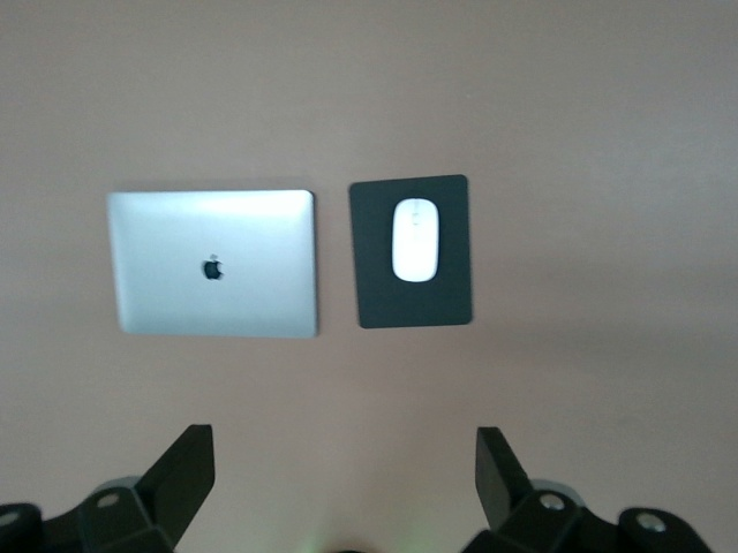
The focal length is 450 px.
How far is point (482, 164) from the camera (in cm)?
59.9
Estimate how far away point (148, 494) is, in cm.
11.4
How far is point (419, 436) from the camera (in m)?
0.67
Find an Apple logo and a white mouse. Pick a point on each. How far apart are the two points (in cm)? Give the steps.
Apple logo: at (211, 267), depth ≈ 64.6 cm
White mouse: at (416, 213), depth ≈ 60.5 cm
Difference in the image plane ≈ 30.1 cm
Depth difference = 64.6 - 60.5 = 4.1 cm
Total distance = √(difference in the image plane² + depth difference²) = √(30.1² + 4.1²) = 30.4 cm
